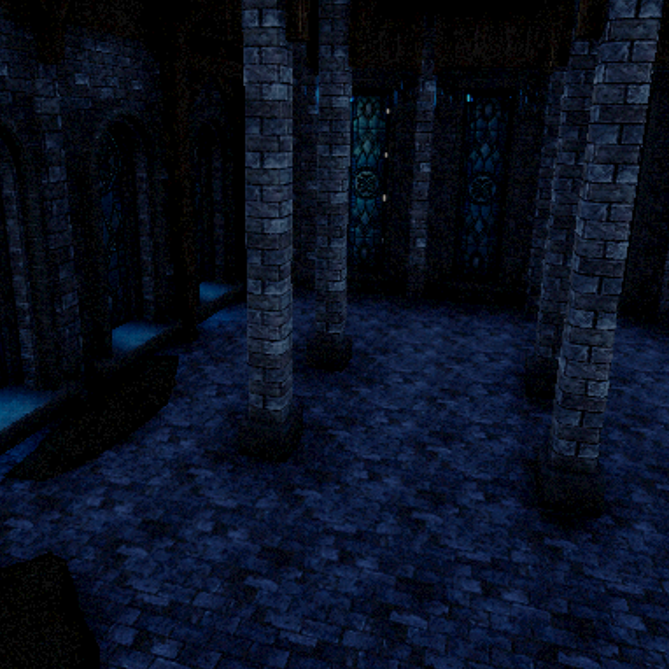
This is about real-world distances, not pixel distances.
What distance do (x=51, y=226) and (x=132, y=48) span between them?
3.62 metres

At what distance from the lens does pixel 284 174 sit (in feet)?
22.3

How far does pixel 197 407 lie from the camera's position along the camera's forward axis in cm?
941

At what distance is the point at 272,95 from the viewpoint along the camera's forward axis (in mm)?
6378

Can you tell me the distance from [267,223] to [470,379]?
5433 mm

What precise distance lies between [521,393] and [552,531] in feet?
11.7

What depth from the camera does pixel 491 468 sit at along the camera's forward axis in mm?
7996

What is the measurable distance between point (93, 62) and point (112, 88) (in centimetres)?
57

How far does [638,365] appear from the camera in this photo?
37.2 feet

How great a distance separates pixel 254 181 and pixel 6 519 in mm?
4928

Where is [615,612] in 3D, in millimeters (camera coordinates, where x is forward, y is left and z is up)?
(5841, -2729, -2647)

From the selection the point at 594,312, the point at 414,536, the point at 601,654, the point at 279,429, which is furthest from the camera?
the point at 279,429

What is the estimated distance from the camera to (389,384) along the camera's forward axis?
1033 cm

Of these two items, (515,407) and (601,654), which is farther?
(515,407)

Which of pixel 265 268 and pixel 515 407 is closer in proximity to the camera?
pixel 265 268

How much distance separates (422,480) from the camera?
7709mm

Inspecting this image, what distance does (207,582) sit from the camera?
6073 millimetres

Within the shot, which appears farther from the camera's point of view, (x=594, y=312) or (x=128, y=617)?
(x=594, y=312)

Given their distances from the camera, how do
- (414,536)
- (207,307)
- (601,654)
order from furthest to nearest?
1. (207,307)
2. (414,536)
3. (601,654)

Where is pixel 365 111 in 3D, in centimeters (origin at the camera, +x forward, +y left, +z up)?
(1402, -80, 586)

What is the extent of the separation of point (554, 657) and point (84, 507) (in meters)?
5.30

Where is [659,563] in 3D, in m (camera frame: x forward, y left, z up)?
(6.44, -3.52, -2.42)

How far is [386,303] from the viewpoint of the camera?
14.7 meters
